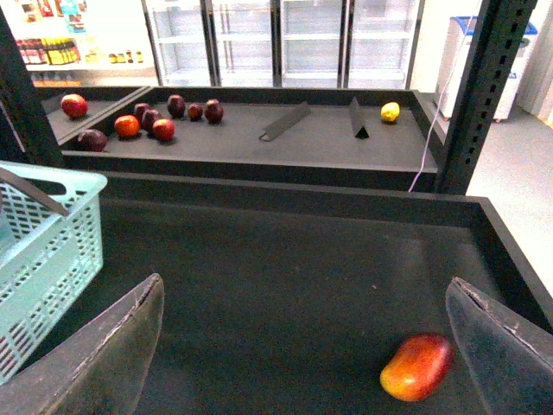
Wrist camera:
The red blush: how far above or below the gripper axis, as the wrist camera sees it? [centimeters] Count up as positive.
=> -33.0
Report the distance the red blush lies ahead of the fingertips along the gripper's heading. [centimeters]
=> 20.9
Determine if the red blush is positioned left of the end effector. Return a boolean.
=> false
